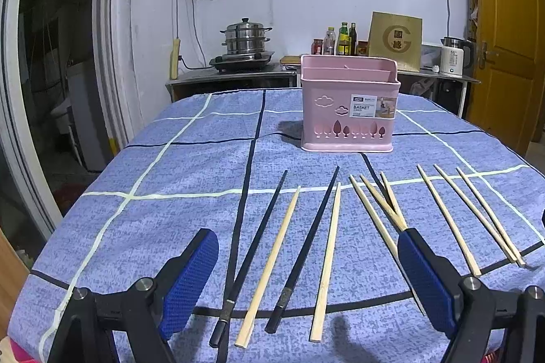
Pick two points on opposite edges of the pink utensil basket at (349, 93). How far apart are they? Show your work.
Physical size ~ 13.8 cm
Edge pixels: (303, 103), (395, 104)
Size in the image = sqrt((395 - 303)**2 + (104 - 103)**2) = 92 px
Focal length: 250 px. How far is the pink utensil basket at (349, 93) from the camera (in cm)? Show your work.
Distance = focal length * physical size / size in the image = 250 * 13.8 / 92 = 37.5 cm
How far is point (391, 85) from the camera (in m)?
0.342
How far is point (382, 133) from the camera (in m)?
0.382
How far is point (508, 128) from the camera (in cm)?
148.2
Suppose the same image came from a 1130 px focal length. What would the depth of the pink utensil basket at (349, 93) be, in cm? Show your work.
Distance = focal length * physical size / size in the image = 1130 * 13.8 / 92 = 169.5 cm
